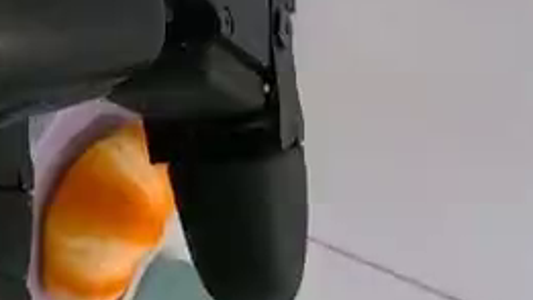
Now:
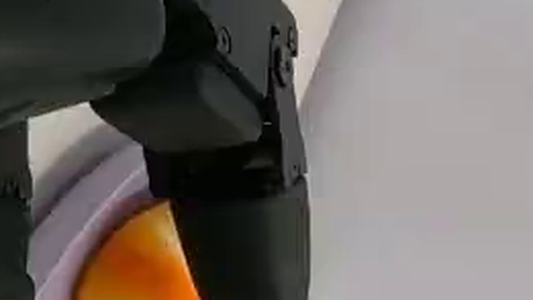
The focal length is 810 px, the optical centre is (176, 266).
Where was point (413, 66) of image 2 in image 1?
out of view
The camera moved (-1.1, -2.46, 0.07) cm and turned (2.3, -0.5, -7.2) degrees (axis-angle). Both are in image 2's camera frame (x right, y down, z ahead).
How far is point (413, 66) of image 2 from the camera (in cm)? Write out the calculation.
Same point in image 1: out of view, so can't triangulate
Depth: about 61.0 cm
